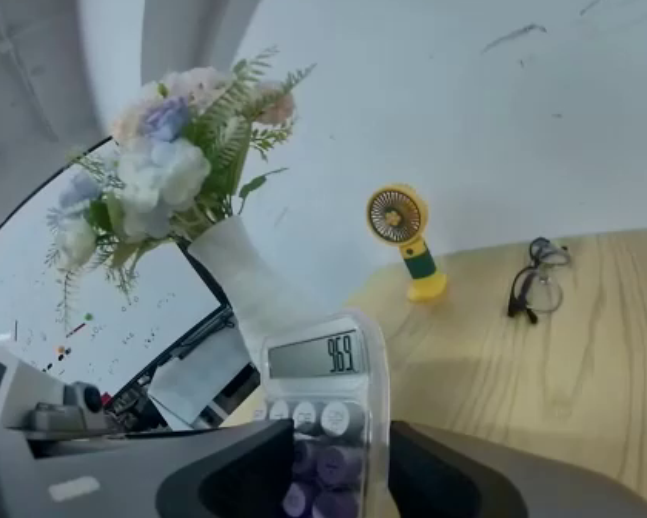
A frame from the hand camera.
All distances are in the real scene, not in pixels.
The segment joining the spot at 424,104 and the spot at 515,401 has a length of 34.2 centimetres.
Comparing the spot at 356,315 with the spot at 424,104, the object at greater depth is the spot at 424,104.
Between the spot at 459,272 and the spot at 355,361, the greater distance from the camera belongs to the spot at 459,272.
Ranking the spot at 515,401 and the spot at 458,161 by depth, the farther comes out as the spot at 458,161.
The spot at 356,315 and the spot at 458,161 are 28.6 centimetres apart.
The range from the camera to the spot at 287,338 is 12.3 centimetres.
